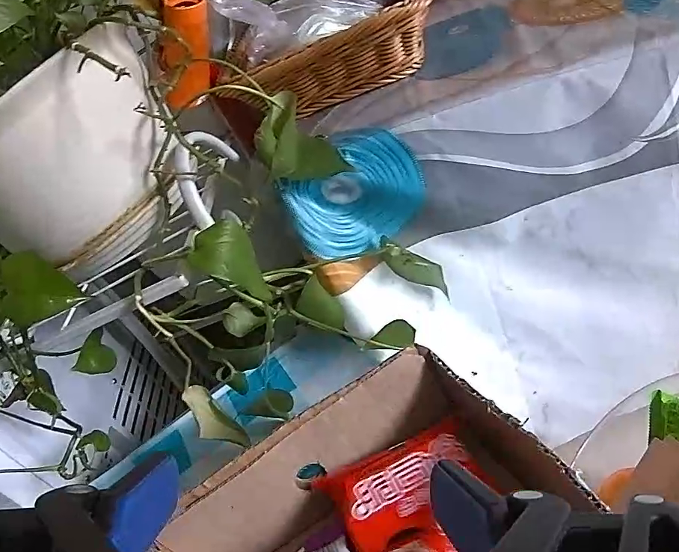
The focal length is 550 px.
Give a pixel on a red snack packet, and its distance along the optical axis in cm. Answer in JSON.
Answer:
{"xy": [397, 510], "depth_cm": 27.2}

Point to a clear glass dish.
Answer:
[614, 413]

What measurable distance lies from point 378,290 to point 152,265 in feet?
0.583

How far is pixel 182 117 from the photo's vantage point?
0.429 metres

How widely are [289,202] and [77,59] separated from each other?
7.14 inches

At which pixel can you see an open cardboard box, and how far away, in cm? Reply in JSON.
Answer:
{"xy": [277, 443], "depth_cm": 29.3}

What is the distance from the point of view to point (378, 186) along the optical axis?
0.398 m

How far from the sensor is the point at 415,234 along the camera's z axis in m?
0.423

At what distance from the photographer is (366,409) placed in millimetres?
309

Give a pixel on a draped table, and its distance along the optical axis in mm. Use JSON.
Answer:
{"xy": [659, 166], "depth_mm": 381}

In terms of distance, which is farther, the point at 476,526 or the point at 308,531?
the point at 308,531

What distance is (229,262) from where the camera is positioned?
0.329 m

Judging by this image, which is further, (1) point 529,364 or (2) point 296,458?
(1) point 529,364

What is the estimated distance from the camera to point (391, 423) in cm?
31.7

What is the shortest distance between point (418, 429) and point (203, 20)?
33.8cm

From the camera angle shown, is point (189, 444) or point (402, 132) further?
point (189, 444)

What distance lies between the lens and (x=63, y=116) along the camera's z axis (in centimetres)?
32.2

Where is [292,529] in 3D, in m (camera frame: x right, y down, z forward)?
(-0.027, 0.153, 0.312)

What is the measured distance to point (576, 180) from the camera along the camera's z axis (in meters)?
0.394

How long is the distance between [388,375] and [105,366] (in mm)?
207

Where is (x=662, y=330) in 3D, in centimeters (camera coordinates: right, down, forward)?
(32.3, 4.8, 48.7)
